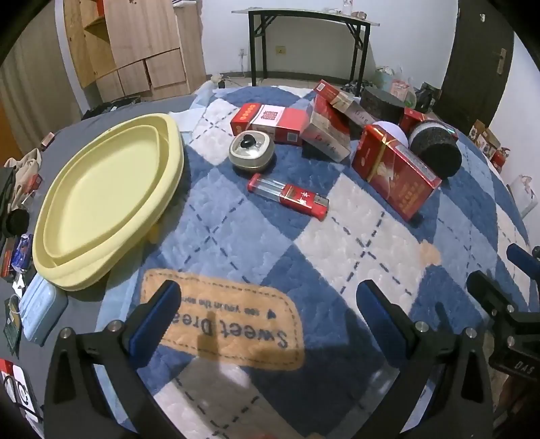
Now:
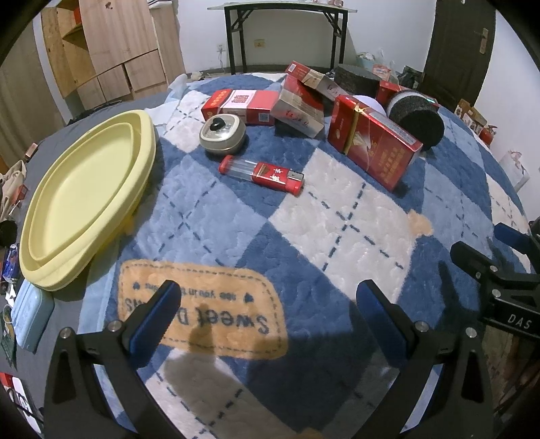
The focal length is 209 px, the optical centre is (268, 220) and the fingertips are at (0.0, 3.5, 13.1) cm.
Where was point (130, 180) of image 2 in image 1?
[159, 189]
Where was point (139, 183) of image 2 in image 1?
[168, 193]
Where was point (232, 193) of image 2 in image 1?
[259, 212]
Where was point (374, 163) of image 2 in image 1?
[394, 193]
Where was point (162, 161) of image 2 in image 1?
[188, 171]
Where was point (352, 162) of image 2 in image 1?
[374, 190]
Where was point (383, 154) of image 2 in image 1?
[404, 187]
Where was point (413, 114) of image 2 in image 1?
[434, 147]
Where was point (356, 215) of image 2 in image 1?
[374, 243]
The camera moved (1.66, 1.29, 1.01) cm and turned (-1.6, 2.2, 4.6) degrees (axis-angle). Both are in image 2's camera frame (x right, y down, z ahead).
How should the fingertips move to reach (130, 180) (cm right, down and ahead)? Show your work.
In image 1: (159, 189)
Lens distortion: too large to triangulate
Depth by eye ~ 15.9 cm
Right of the camera ~ -12.7 cm
Down from the camera ~ -3.7 cm
From the fingertips = (right, down, depth) - fingertips = (-12.7, -3.7, 15.9) - (0.0, 3.5, 13.1) = (-12.7, -7.2, 2.8) cm
Between the fingers? no
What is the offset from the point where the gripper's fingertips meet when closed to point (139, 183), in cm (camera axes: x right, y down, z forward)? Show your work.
In image 1: (168, 193)
Lens distortion: too large to triangulate
Depth by eye ~ 16.5 cm
Right of the camera ~ -12.0 cm
Down from the camera ~ -3.5 cm
From the fingertips = (right, down, depth) - fingertips = (-12.0, -3.5, 16.5) - (0.0, 3.5, 13.1) = (-12.0, -7.0, 3.4) cm
Between the fingers? no
